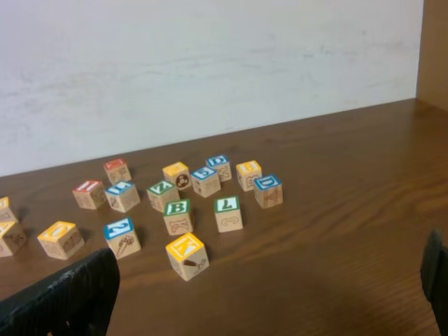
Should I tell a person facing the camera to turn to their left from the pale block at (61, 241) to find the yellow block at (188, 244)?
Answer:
yes
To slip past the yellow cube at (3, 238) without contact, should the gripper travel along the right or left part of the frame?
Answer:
right
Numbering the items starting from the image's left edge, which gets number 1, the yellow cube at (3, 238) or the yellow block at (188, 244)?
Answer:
the yellow cube
